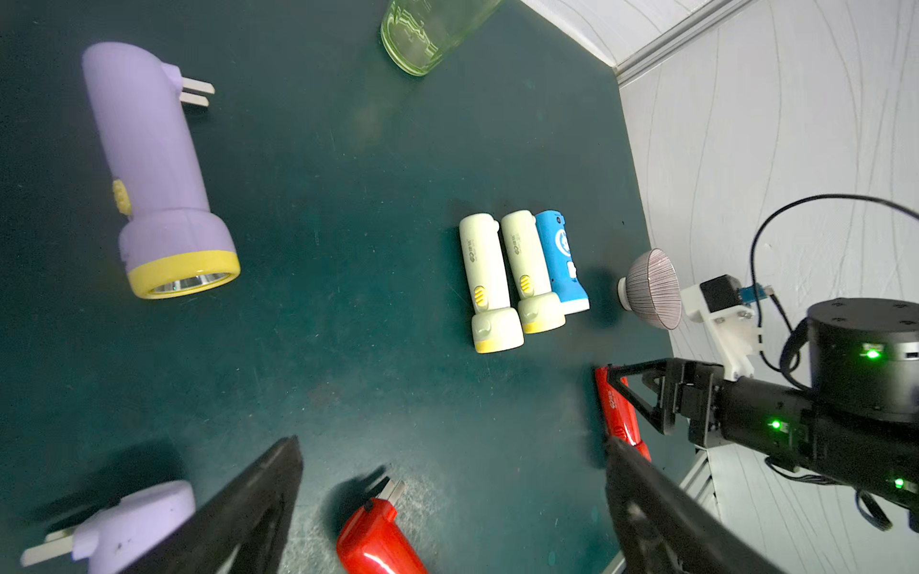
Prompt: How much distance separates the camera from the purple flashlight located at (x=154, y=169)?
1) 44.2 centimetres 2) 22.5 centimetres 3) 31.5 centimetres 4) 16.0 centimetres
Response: 4

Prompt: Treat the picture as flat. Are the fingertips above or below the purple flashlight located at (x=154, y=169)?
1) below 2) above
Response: 1

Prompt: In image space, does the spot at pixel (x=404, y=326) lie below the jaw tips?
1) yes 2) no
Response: 2

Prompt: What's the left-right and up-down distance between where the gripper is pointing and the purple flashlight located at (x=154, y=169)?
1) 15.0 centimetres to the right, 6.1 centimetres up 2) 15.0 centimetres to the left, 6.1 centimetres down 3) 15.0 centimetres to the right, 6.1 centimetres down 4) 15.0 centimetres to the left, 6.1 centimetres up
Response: 4

